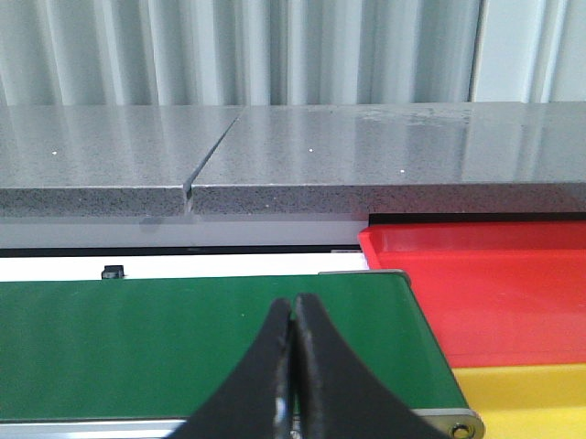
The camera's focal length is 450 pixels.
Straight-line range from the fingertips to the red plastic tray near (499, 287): 42.5 centimeters.
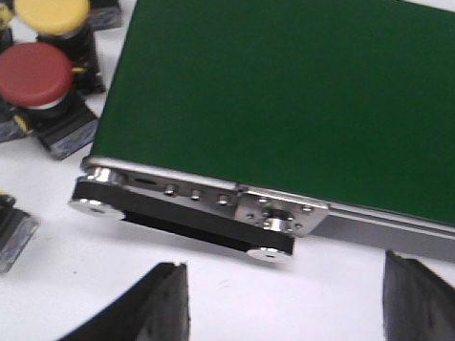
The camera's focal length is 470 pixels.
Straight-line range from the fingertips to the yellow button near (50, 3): 23.9 centimeters.
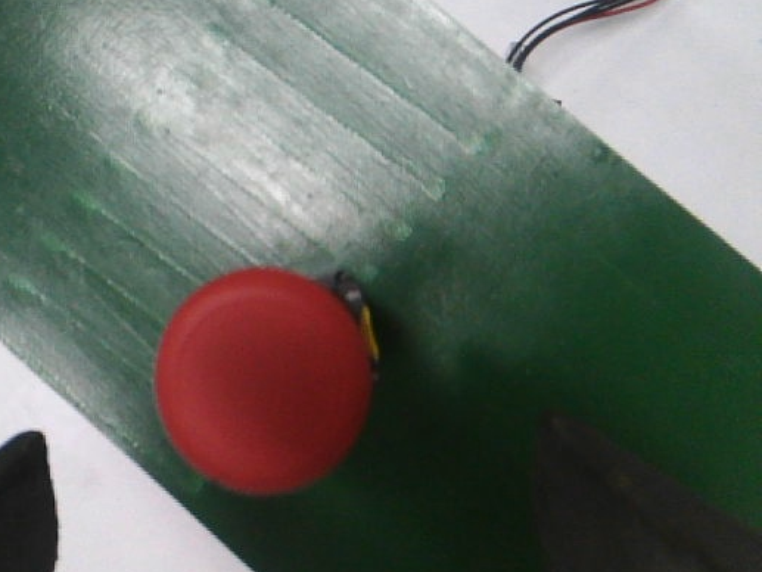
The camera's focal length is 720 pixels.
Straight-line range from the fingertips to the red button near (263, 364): 2.0 centimeters.
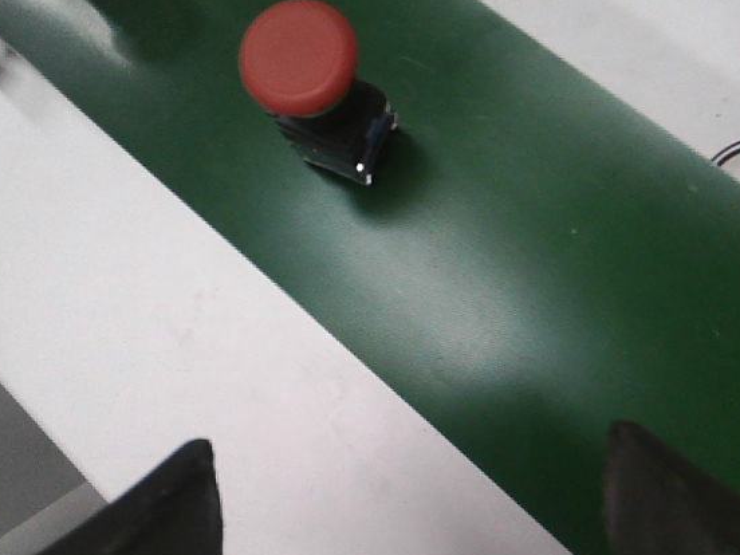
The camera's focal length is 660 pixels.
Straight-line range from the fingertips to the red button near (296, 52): 13.2 centimeters.
